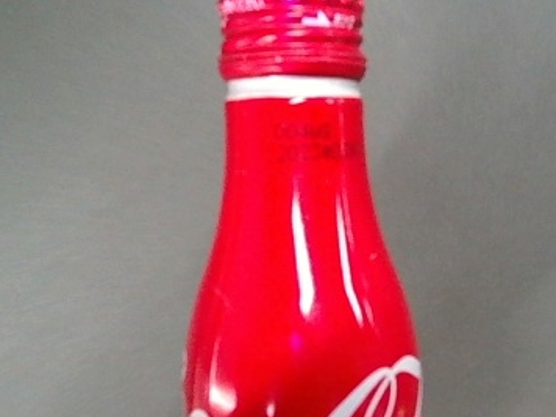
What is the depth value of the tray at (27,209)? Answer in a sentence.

I'd need a view that shows the tray, and this one doesn't.

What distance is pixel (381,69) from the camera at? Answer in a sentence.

That's 9.6 inches.

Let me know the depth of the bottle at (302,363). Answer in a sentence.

I'd estimate 4.0 inches.

